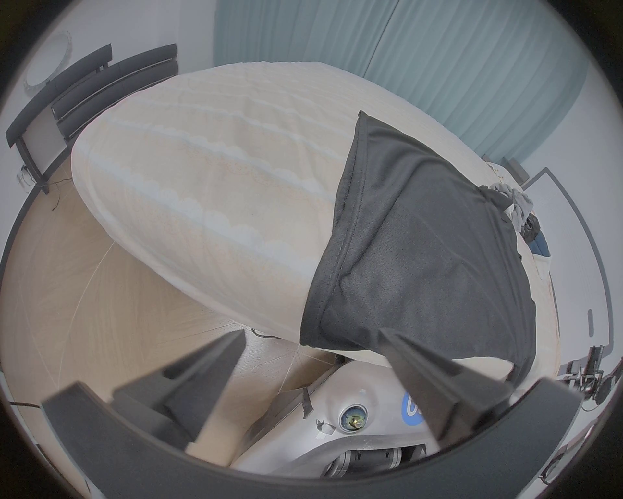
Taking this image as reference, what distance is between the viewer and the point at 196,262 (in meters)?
0.12

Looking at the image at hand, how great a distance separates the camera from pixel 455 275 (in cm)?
14.8

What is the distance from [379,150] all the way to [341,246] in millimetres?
198

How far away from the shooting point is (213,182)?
132mm

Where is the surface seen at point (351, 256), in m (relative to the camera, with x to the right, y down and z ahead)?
(0.031, 0.005, 0.127)

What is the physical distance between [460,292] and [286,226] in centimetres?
19.2

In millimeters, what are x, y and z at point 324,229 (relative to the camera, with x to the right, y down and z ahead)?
(11, -16, 138)

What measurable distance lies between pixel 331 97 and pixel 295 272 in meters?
0.43

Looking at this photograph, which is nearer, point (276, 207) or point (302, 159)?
point (276, 207)

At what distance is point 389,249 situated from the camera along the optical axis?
137mm

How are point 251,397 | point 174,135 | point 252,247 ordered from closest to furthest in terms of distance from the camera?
point 252,247 → point 174,135 → point 251,397

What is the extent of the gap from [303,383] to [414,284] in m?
0.48

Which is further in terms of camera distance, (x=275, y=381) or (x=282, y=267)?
(x=275, y=381)

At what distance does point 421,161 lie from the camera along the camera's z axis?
246mm

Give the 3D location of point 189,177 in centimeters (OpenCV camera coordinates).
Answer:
(-11.3, -6.8, 12.8)

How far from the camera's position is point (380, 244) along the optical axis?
0.14 metres

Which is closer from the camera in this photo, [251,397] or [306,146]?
[306,146]

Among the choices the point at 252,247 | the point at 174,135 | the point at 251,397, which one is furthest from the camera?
the point at 251,397

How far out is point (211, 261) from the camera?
122 mm

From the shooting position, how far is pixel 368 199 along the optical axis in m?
0.16

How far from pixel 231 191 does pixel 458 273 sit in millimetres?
247

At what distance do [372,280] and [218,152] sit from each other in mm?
194

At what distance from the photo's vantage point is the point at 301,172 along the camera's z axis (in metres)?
0.17
